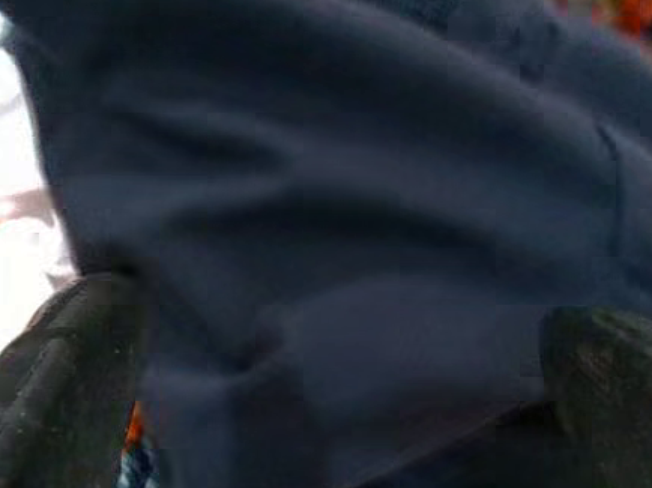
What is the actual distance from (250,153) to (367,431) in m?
0.06

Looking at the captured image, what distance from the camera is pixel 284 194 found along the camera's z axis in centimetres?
12.5

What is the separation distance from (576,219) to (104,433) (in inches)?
4.08

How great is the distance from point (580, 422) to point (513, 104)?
67 mm

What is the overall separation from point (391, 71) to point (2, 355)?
87 mm

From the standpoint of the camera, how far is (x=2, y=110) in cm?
21.5

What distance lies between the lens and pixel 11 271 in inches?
7.39

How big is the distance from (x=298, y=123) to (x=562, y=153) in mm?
56

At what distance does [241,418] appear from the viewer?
0.420 feet

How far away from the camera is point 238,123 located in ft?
0.41

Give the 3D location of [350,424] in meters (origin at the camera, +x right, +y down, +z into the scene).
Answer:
(0.005, 0.038, 0.125)

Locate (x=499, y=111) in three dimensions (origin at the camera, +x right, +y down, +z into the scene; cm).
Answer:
(3.6, -2.7, 12.8)

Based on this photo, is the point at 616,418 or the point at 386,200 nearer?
the point at 616,418

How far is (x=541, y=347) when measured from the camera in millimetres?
104

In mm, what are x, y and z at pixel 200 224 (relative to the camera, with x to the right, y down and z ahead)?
(-25, -4, 123)

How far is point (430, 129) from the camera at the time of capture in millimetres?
129

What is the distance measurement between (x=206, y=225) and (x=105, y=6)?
0.04 metres

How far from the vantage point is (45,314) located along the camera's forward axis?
0.08 metres

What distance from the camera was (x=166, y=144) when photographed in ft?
0.41

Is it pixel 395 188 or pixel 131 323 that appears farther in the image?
pixel 395 188
